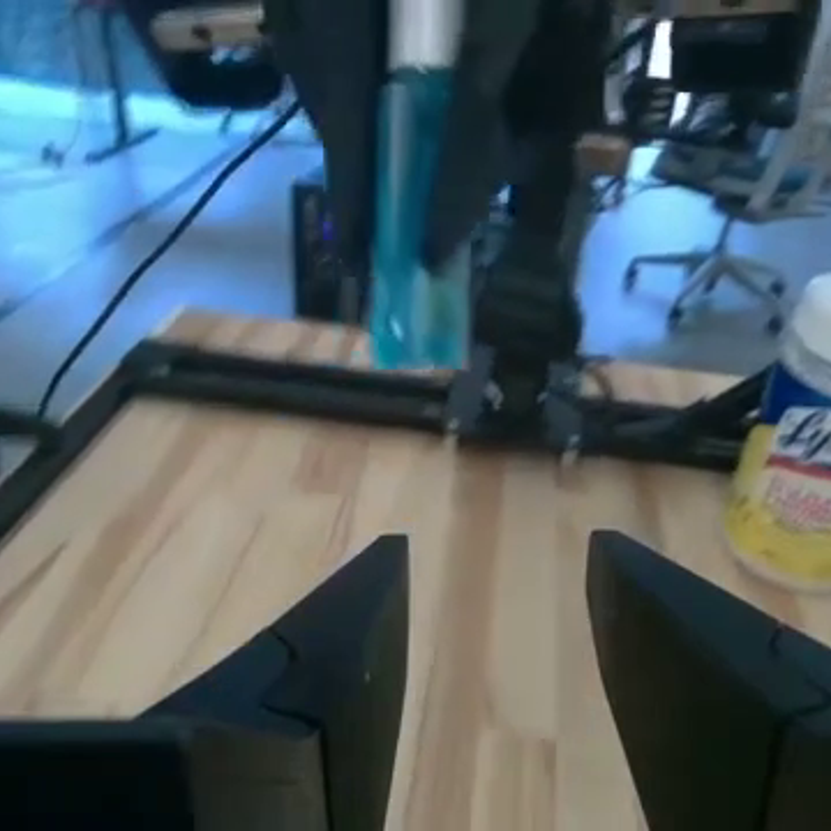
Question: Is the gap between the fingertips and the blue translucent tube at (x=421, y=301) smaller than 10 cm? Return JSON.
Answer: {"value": true}

